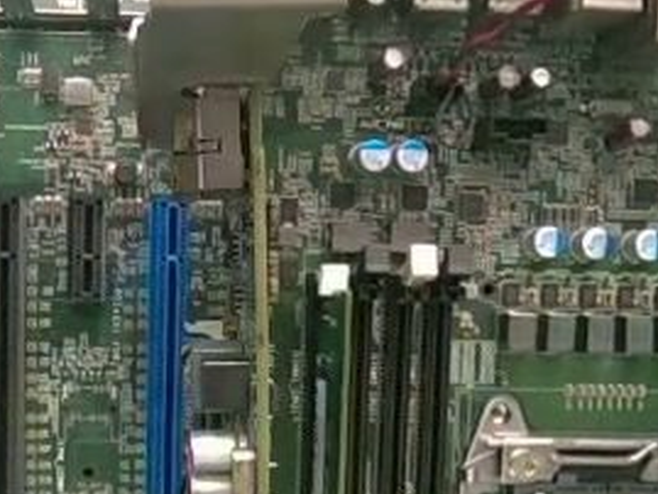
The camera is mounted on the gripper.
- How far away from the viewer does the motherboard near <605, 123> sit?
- around 0.268 m
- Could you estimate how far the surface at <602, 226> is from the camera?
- around 0.267 m
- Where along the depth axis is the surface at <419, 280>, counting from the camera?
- around 0.241 m
